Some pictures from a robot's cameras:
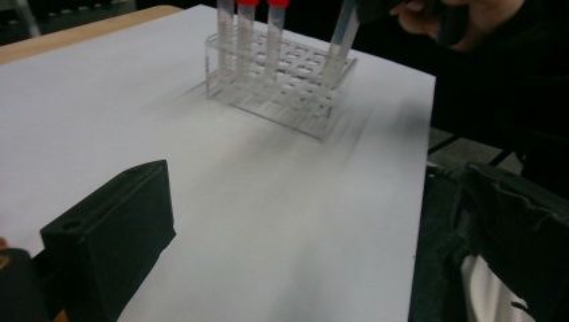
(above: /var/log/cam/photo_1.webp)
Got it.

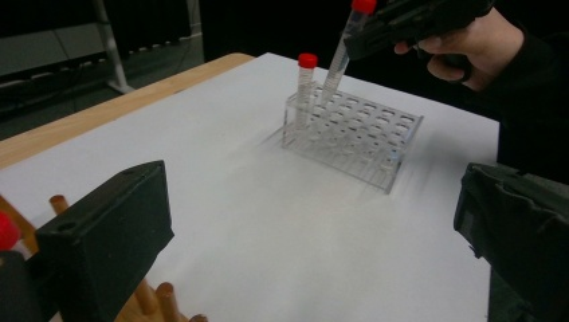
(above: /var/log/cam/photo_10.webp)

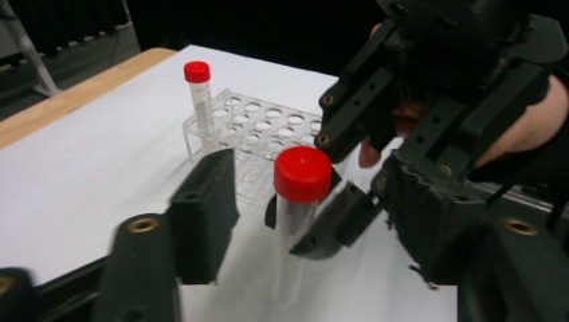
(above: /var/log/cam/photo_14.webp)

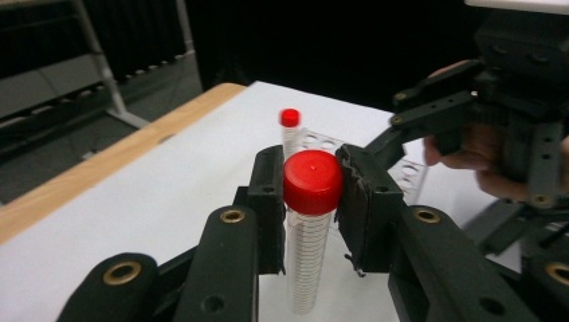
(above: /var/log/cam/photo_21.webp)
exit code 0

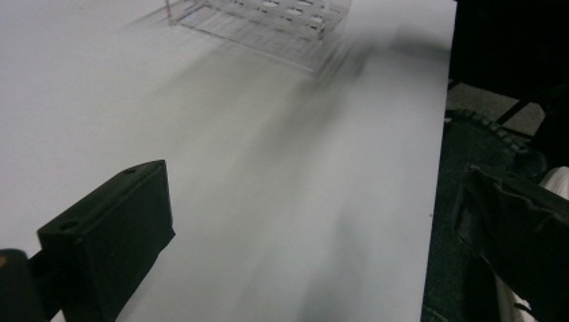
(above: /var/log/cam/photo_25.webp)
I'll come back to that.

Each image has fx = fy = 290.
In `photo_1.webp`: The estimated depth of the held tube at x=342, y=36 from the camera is 9.7 in.
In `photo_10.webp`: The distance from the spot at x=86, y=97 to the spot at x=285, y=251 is 73.1 in.
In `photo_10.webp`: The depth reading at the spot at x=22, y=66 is 53.7 in.
